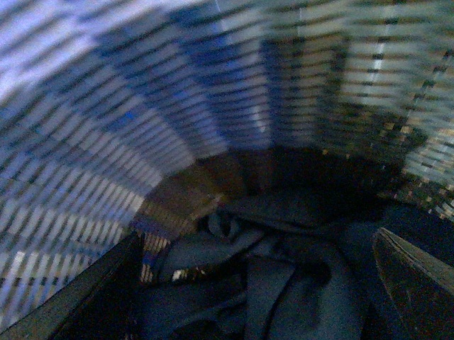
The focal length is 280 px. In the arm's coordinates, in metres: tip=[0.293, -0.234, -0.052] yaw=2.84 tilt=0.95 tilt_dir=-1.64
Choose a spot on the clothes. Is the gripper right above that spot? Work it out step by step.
Clothes: pixel (269, 284)
Going straight down, the gripper lands at: (291, 268)
Gap right in the picture ~ -0.019 m
Gap up in the picture ~ -0.013 m
Picture right, in the arm's axes = (cos(yaw), sin(yaw)) = (cos(2.84), sin(2.84)) = (-0.955, 0.297)
Picture up, in the arm's axes = (-sin(yaw), cos(yaw)) = (-0.297, -0.955)
Move = gap right * picture right + gap up * picture up = -0.019 * (-0.955, 0.297) + (-0.013) * (-0.297, -0.955) = (0.022, 0.007) m
Target = tip + move = (0.293, -0.234) + (0.022, 0.007) = (0.315, -0.227) m
Length of the move = sqrt(0.022**2 + 0.007**2) = 0.023 m
Lined up (within 0.02 m)? 0.023 >= 0.02, so no
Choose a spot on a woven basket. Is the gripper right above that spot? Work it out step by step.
Woven basket: pixel (142, 106)
Going straight down, the gripper lands at: (291, 268)
Gap right in the picture ~ -0.075 m
Gap up in the picture ~ 0.090 m
Picture right, in the arm's axes = (cos(yaw), sin(yaw)) = (cos(2.84), sin(2.84)) = (-0.955, 0.297)
Picture up, in the arm's axes = (-sin(yaw), cos(yaw)) = (-0.297, -0.955)
Move = gap right * picture right + gap up * picture up = -0.075 * (-0.955, 0.297) + 0.090 * (-0.297, -0.955) = (0.045, -0.108) m
Target = tip + move = (0.293, -0.234) + (0.045, -0.108) = (0.338, -0.342) m
Length of the move = sqrt(0.045**2 + (-0.108)**2) = 0.117 m
Lined up (within 0.02 m)? 0.117 >= 0.02, so no
